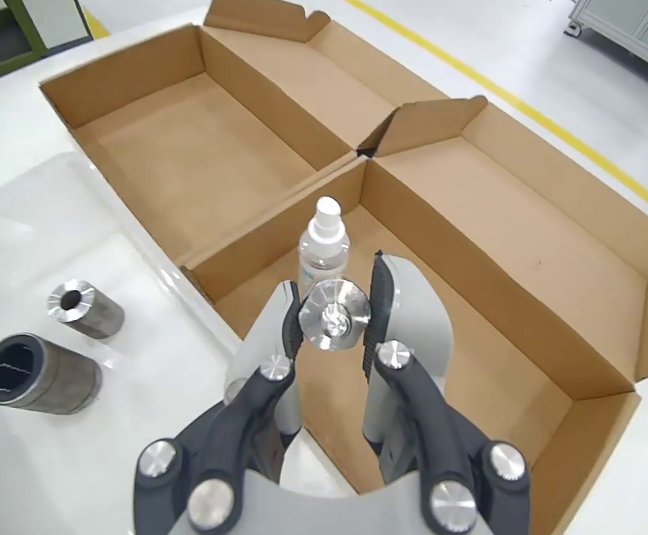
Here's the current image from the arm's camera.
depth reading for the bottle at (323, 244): 0.229 meters
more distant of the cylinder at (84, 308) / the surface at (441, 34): the surface at (441, 34)
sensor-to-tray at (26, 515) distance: 0.235 meters
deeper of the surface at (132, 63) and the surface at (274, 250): the surface at (132, 63)
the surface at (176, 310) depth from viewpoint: 0.322 meters
